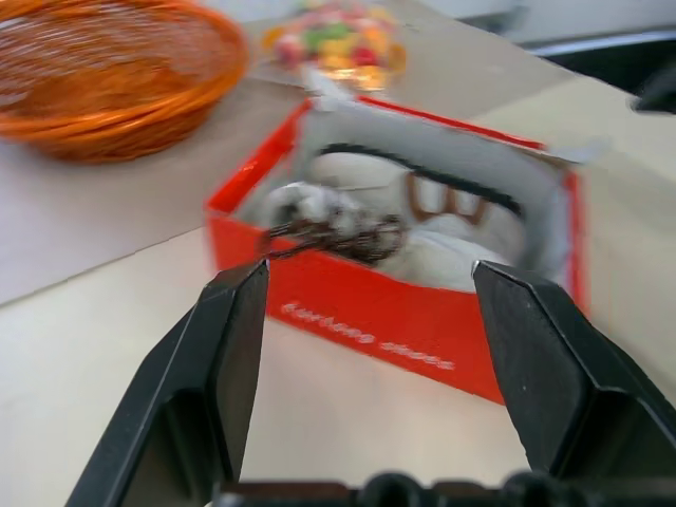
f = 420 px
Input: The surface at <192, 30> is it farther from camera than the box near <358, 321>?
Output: yes
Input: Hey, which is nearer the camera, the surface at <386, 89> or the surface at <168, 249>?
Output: the surface at <168, 249>
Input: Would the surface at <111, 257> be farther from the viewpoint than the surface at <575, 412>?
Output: yes
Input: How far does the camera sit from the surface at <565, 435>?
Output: roughly 2.5 in
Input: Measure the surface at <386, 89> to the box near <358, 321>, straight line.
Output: roughly 14.1 in
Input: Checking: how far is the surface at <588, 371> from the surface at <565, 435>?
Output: roughly 0.5 in
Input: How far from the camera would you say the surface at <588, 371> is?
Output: roughly 2.4 in
